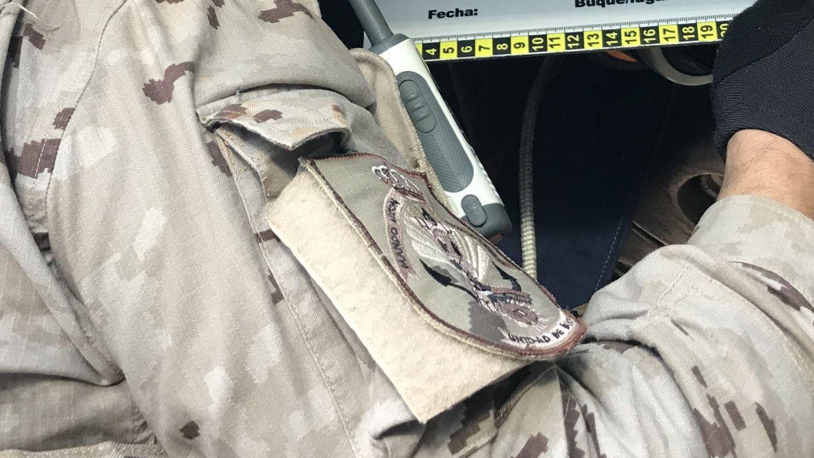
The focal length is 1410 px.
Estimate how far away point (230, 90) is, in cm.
60.7
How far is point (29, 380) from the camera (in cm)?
60.4
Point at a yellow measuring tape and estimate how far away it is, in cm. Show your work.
Pixel: (578, 41)
Edges: (419, 51), (728, 28)
Apparent span = √((728 − 419)² + (51 − 28)²) = 310 px
True span ≈ 17.1 cm
Distance from the camera = focal length × true span / apparent span = 1410 × 17.1 / 310 = 77.8 cm
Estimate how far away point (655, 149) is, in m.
0.991
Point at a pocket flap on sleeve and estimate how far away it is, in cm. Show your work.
Pixel: (417, 281)
Edges: (290, 181), (521, 366)
Apparent span = √((521 − 290)² + (366 − 181)²) = 296 px
True span ≈ 11.9 cm
Distance from the camera = focal length × true span / apparent span = 1410 × 11.9 / 296 = 56.7 cm
